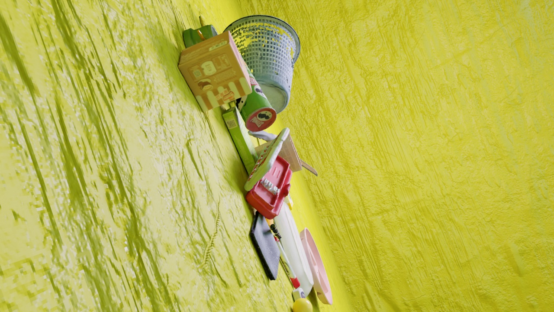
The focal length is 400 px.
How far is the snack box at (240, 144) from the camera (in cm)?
89.0
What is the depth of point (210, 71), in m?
0.649
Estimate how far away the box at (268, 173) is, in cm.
82.3
